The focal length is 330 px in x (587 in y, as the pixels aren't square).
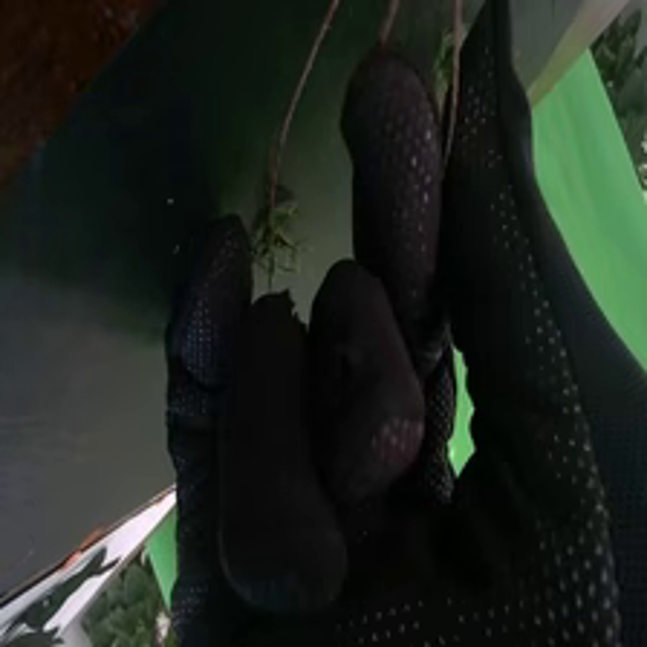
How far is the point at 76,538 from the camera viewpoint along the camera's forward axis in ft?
0.72

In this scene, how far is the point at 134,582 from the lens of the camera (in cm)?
251.4

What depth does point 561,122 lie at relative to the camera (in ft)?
3.68

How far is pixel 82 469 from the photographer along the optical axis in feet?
0.55

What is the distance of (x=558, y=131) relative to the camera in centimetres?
112.1

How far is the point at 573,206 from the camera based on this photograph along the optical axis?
1.11 m

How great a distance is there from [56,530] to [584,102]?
148.3 cm

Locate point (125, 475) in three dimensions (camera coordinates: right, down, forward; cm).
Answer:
(-13.5, 5.8, 21.8)

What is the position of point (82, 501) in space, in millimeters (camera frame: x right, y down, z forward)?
(-145, 60, 192)

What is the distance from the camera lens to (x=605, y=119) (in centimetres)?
110.5

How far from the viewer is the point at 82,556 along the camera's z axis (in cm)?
24.9

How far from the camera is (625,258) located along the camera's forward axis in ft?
3.59

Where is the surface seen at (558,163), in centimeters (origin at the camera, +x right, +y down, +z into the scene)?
(80.2, -30.8, 111.8)
